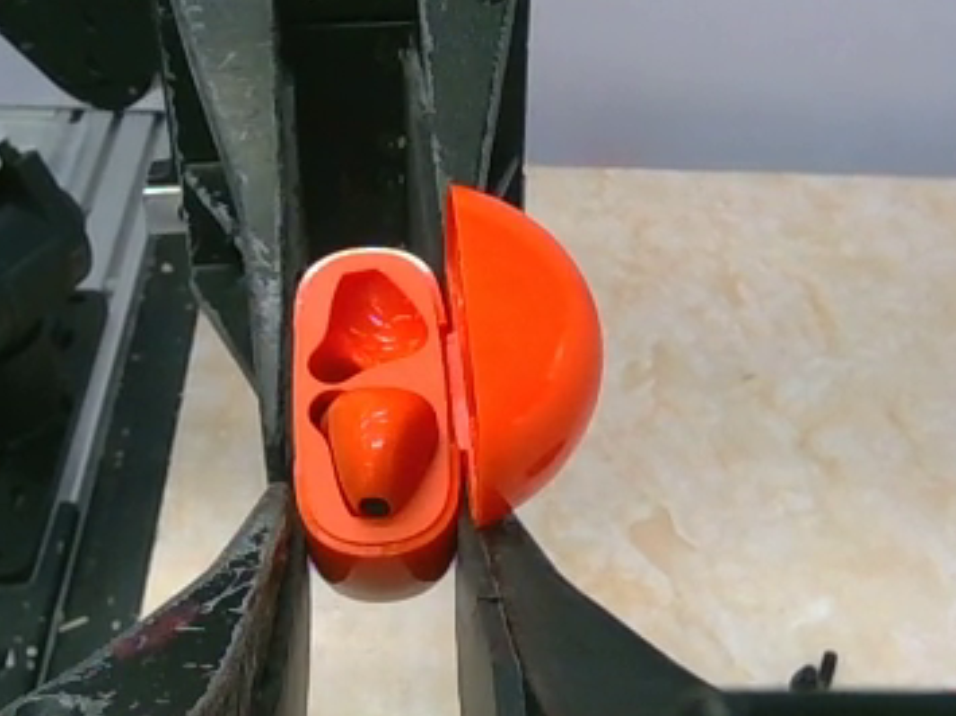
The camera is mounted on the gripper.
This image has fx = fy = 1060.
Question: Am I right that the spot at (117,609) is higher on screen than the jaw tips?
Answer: no

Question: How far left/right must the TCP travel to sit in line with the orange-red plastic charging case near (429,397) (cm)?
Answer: 0.4 centimetres right

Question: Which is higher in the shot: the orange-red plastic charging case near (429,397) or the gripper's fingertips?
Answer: the orange-red plastic charging case near (429,397)

